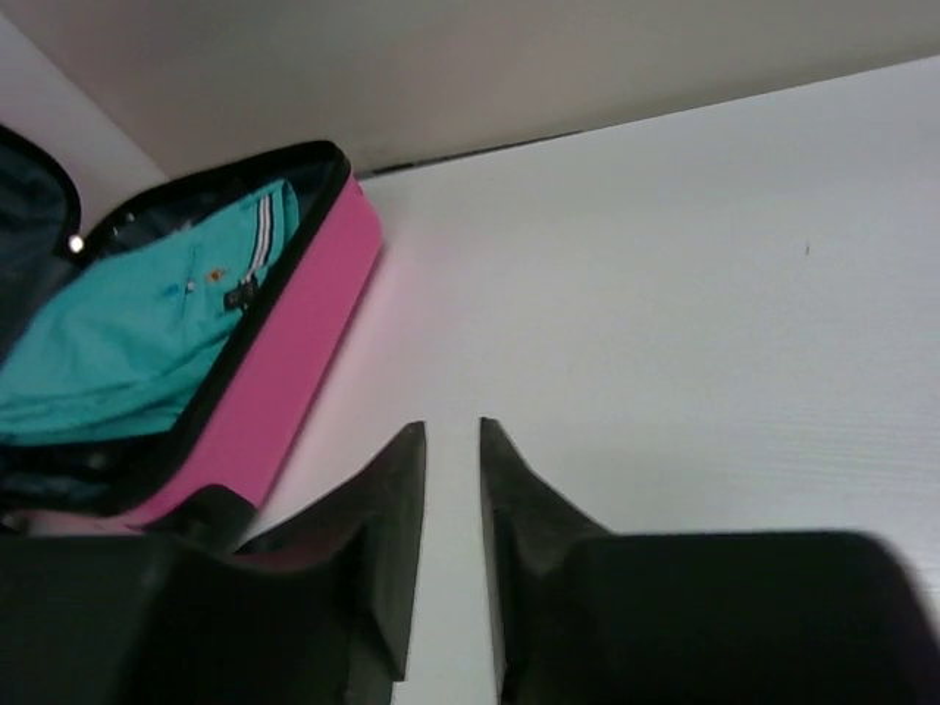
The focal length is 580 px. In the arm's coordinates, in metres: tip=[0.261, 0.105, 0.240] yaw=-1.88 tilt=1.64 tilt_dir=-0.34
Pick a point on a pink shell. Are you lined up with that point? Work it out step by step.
Pink shell: pixel (279, 382)
Spot straight below the gripper: (639, 671)
Offset right in the picture ≈ -0.236 m
Offset up in the picture ≈ 0.229 m
Picture right, in the arm's axes = (cos(yaw), sin(yaw)) = (cos(-1.88), sin(-1.88)) = (-0.304, -0.953)
Picture up, in the arm's axes = (-sin(yaw), cos(yaw)) = (0.953, -0.304)
Move = offset right × picture right + offset up × picture up = -0.236 × (-0.304, -0.953) + 0.229 × (0.953, -0.304) = (0.290, 0.155) m
New position = tip + move = (0.261, 0.105) + (0.290, 0.155) = (0.551, 0.260) m
Length of the move = √(0.290² + 0.155²) = 0.329 m
Lined up (within 0.02 m)? 0.329 ≥ 0.02, so no
